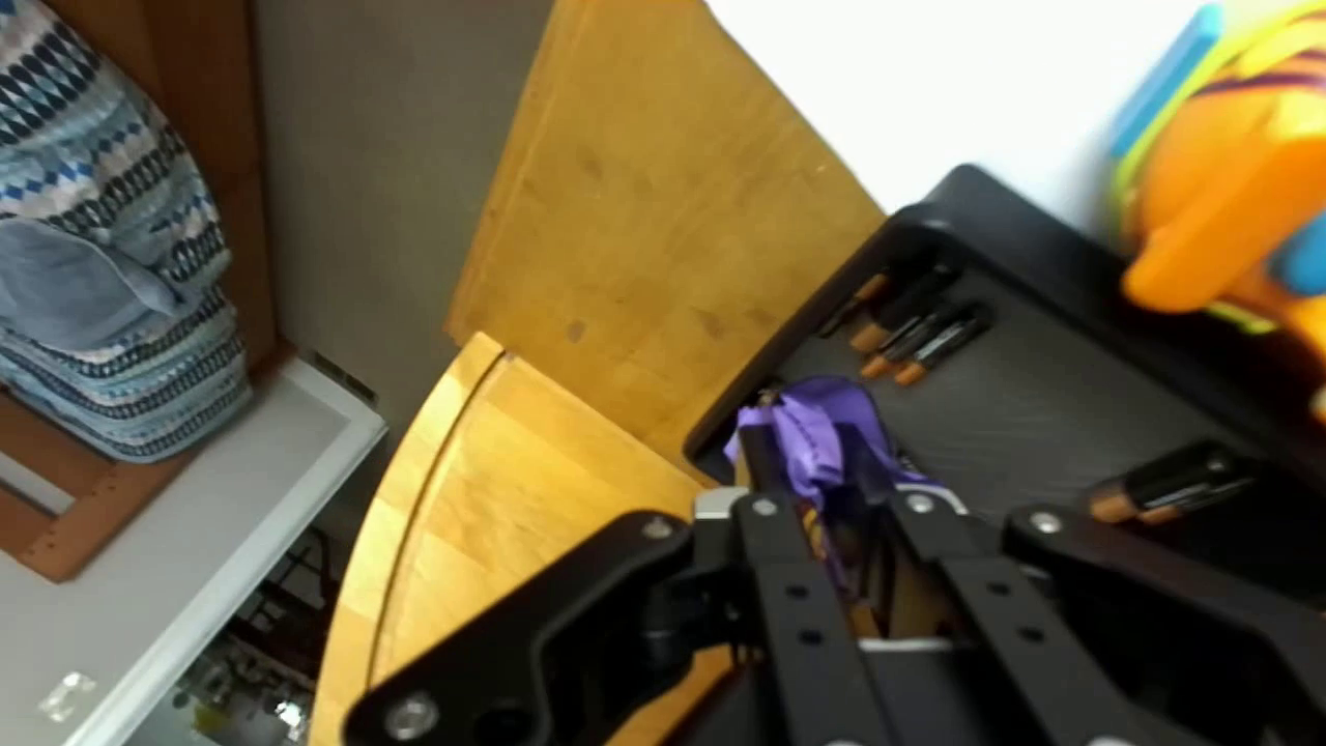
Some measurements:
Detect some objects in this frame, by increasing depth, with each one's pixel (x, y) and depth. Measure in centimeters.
orange plastic toy: [1238, 170], 14.2 cm
black plastic tray: [1250, 393], 18.9 cm
white paper: [1030, 93], 19.8 cm
patterned cushion: [85, 154], 128.5 cm
wooden chair: [193, 57], 144.3 cm

